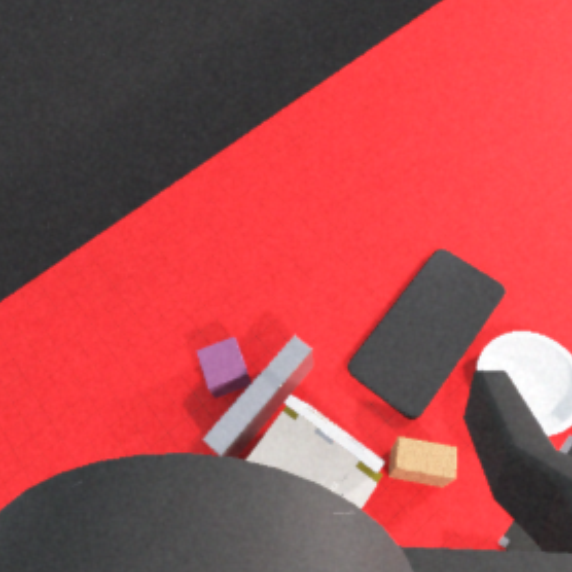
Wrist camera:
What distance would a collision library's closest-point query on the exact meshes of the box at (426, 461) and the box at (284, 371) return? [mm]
93 millimetres
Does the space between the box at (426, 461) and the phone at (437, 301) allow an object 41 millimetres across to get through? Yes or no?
no
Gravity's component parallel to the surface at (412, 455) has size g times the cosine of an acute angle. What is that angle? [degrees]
90 degrees
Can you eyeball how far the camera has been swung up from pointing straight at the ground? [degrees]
24 degrees
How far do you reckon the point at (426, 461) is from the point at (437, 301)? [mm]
158 millimetres
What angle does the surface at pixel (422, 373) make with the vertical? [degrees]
90 degrees
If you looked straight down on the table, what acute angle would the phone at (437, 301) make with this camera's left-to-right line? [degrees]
51 degrees
